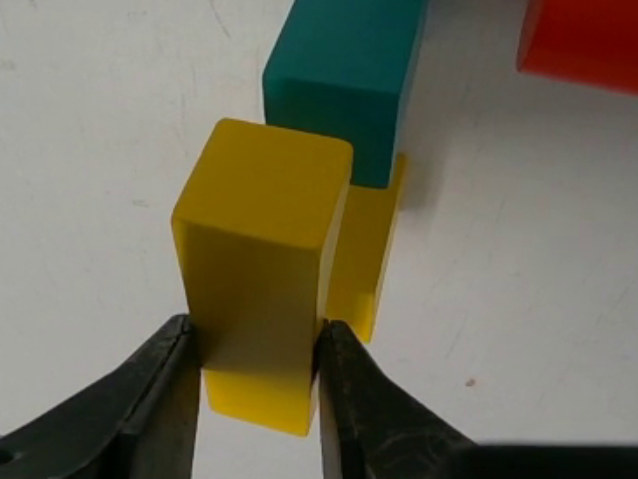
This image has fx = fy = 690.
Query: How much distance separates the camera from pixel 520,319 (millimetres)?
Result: Approx. 247 mm.
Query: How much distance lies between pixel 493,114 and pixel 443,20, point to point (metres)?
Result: Approx. 0.031 m.
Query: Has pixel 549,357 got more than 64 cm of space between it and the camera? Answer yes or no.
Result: No.
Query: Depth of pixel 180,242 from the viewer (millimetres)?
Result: Approx. 112 mm.
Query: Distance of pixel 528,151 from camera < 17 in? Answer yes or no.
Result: Yes.
